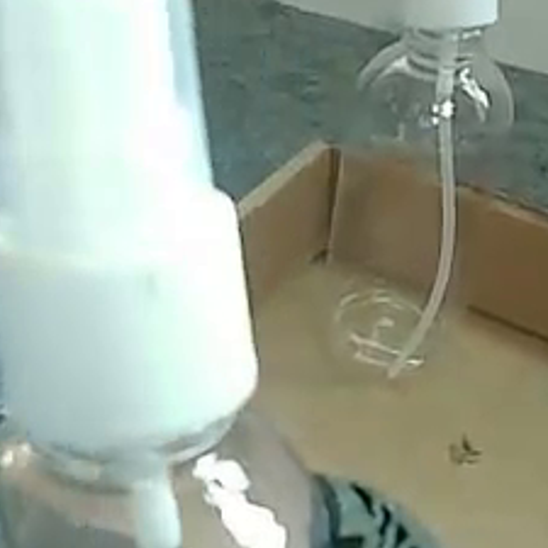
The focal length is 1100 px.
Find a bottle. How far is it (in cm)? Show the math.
Position in the image: (432, 101)
Edges: (359, 89), (510, 126)
Size in the image = √((510 − 359)² + (126 − 89)²) = 155 px
Real size ≈ 3.9 cm
Distance = focal length × real size ÷ size in the image = 1100 × 3.9 ÷ 155 = 27.7 cm
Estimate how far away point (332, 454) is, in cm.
29.5
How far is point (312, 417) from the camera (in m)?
0.305
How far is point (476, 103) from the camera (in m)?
0.267
